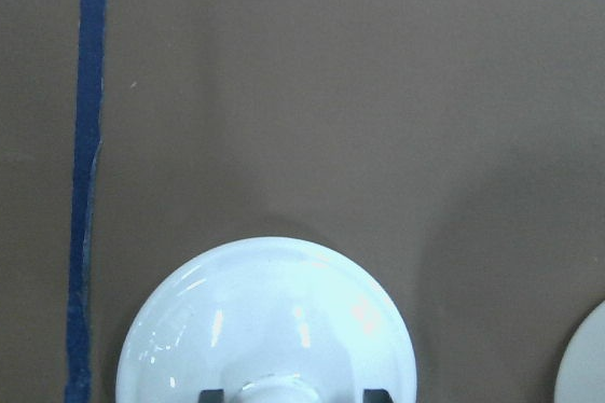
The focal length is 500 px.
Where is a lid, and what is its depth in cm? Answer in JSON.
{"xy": [271, 318], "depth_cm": 17.9}
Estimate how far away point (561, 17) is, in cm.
19.9
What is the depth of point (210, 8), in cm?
19.0
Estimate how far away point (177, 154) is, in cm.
19.1
